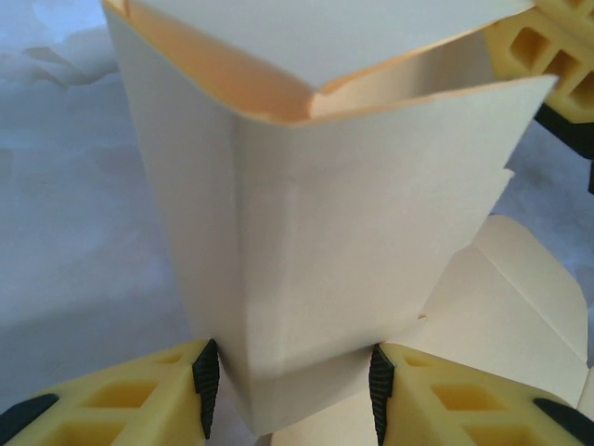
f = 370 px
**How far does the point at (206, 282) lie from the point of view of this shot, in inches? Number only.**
3.1

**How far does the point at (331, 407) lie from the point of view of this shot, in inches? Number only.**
5.3

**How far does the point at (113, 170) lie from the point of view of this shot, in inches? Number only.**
5.3

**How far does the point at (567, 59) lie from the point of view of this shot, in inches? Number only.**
4.4

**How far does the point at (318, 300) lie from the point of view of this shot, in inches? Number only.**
2.7

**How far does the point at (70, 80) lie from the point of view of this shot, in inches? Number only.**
5.6

